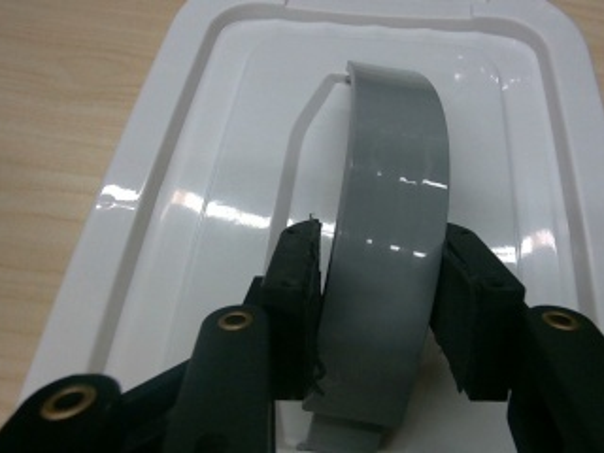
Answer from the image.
How much distance lies between point (31, 329) and point (335, 363), point to point in mm? No need to be exact.
104
From the camera, how far is point (161, 389) in mm? No need to be exact.
65
Is point (582, 242) nearer the camera than point (295, 257), or is it the reverse?
point (295, 257)
Tell me the distance from the viewpoint to point (31, 329). (Unit: mm) No need to be exact.
134
the camera and point (442, 21) less than 100 mm apart?
No
Point (597, 119): how much farther than point (335, 363) in mm? No need to be exact.
62
Any idea how far point (597, 119) is from point (295, 257) in mm? No need to be exact.
136
Tell me the distance between point (582, 242) and point (161, 389). (Unit: mm) No need to be exact.
131
